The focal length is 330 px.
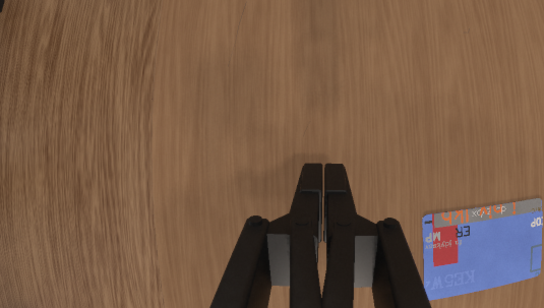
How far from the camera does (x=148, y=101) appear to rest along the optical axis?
1100mm

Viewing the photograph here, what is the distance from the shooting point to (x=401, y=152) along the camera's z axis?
175mm

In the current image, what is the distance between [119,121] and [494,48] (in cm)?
117.9

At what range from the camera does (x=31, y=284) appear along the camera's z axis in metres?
1.185

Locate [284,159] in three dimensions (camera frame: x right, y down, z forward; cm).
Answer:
(0.7, 0.3, 18.6)

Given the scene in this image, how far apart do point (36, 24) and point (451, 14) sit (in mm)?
1726

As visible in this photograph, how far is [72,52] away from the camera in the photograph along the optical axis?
46.25 inches

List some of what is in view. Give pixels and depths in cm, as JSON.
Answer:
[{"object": "card", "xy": [481, 247], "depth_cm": 16.4}]

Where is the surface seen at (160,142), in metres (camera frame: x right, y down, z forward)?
(-0.070, -0.007, 0.198)

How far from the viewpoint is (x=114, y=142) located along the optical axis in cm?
111.7

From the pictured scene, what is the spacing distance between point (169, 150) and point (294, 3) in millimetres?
118

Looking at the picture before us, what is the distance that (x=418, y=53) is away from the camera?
0.175 meters

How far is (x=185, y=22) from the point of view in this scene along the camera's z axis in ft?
0.654

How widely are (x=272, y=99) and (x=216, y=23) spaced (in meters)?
0.062

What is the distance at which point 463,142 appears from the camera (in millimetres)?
169
